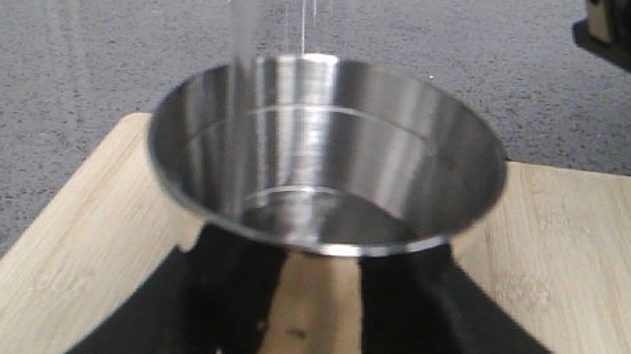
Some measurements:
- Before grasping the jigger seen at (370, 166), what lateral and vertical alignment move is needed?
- Right: 1.0 cm and up: 2.2 cm.
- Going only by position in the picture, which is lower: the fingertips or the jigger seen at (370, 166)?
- The fingertips.
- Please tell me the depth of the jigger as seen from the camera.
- 10.6 cm.
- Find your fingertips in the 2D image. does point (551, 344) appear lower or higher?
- Lower.
